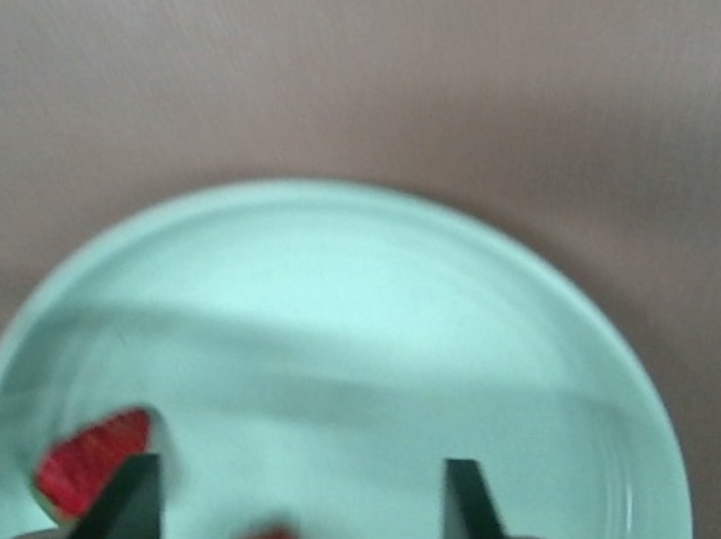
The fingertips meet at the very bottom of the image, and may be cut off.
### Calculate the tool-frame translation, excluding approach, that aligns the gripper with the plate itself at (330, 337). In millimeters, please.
6 mm right, then 30 mm up

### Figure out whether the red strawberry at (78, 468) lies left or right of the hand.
left

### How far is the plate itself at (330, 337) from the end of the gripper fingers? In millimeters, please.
59 mm

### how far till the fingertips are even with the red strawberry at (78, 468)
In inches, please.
1.5 in

